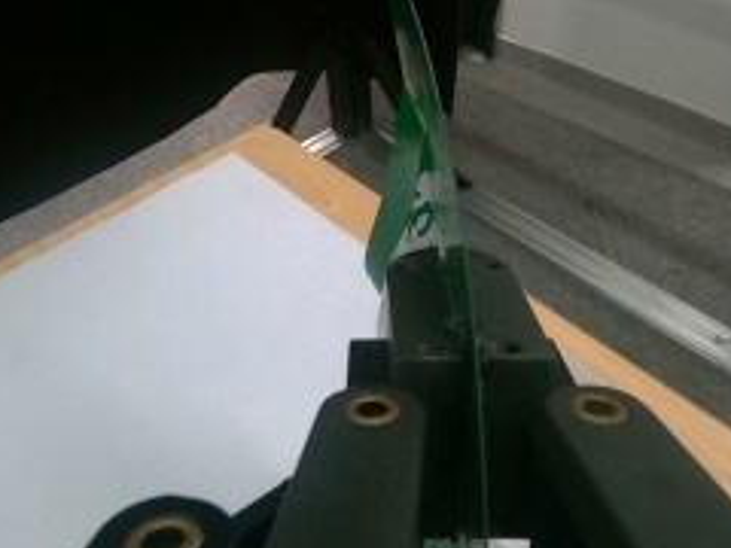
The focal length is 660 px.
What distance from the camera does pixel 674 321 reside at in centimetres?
127.2

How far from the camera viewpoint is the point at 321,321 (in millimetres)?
484

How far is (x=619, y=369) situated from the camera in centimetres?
45.5

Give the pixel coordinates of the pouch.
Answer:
(412, 159)

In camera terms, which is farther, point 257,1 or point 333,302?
point 257,1

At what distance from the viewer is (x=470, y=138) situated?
1706 millimetres

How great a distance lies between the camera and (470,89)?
1855 millimetres

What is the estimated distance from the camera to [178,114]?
4.653 ft

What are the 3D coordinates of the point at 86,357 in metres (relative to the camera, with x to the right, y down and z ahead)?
(-0.196, 0.059, 0.471)

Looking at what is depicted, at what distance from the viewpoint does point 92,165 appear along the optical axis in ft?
4.389

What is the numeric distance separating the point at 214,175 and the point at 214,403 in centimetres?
24.0

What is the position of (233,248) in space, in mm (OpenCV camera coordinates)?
(-107, -21, 537)

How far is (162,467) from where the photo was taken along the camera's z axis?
412 millimetres

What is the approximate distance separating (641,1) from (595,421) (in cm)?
175.2

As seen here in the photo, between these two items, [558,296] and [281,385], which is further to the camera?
[558,296]

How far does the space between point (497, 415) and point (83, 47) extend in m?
1.277

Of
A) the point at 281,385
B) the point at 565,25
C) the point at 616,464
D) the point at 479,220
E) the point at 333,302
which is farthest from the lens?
the point at 565,25

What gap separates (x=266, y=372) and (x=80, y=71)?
96.2 centimetres
